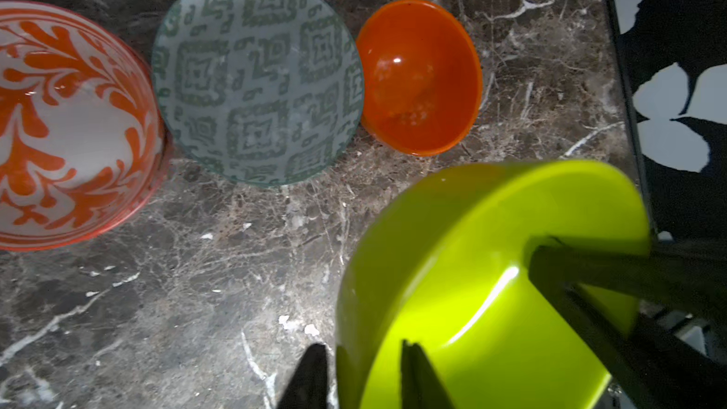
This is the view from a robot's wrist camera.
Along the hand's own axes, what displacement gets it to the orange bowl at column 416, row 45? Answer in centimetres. 4.6 centimetres to the right, 6.3 centimetres up, 22.8 centimetres forward
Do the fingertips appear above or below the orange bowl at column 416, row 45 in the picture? below
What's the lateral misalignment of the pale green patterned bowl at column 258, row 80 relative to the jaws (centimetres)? 7.6 centimetres to the left
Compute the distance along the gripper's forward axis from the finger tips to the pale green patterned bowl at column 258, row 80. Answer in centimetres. 17.2 centimetres
